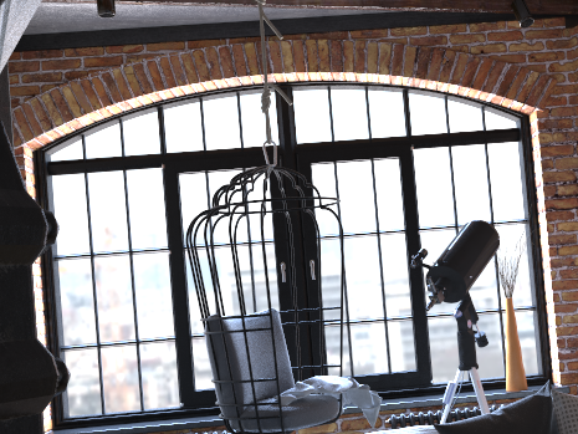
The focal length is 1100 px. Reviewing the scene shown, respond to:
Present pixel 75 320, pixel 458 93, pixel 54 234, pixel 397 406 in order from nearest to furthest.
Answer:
pixel 54 234
pixel 397 406
pixel 458 93
pixel 75 320

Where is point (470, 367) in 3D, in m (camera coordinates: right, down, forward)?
(0.89, 0.74, 5.35)

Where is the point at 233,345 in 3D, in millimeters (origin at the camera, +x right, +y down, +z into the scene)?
(-235, 545, 4721)

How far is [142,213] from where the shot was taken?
4401cm

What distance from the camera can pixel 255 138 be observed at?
44528 millimetres

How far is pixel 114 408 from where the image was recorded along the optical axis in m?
43.2

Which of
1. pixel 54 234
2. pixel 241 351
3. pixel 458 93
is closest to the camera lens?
pixel 54 234

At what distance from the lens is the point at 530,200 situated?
21.1 ft

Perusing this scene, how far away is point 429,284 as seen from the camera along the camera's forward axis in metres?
5.20

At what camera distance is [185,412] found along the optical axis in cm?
639

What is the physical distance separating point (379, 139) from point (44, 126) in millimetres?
1901

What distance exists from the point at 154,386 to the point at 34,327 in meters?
44.0

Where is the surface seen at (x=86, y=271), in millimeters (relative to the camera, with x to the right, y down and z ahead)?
(-7738, 2126, 43516)

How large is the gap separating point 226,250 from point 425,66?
38.1 m

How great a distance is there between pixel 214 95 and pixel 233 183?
190cm

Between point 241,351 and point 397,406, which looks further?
point 397,406

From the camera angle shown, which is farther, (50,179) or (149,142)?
(149,142)

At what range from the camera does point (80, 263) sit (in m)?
43.5

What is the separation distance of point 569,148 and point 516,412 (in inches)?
119

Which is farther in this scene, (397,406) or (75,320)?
(75,320)

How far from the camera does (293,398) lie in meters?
4.65

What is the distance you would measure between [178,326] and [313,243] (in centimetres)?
92

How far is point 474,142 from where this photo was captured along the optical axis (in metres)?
6.54
